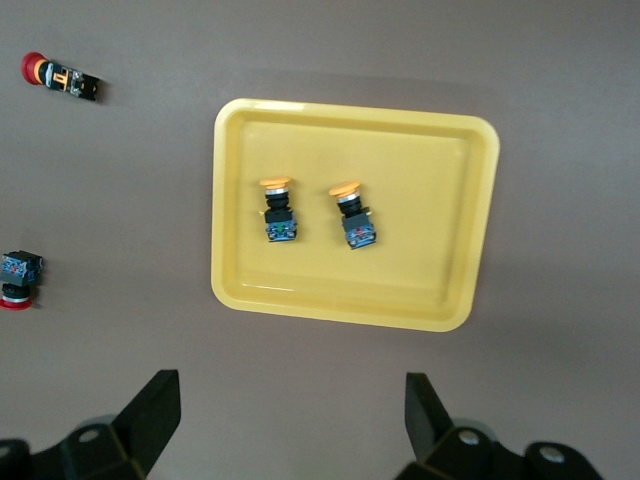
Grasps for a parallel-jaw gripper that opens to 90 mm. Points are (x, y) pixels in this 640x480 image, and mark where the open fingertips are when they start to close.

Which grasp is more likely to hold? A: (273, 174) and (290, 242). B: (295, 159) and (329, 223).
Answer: A

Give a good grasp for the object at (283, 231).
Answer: [[260, 211], [302, 206]]

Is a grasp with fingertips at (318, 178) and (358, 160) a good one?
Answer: No

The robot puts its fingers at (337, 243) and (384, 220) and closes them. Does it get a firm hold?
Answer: Yes

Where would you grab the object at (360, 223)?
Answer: [[333, 221], [377, 205]]

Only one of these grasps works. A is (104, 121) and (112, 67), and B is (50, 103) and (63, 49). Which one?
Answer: B

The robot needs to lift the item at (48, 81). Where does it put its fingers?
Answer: [[64, 100], [70, 59]]

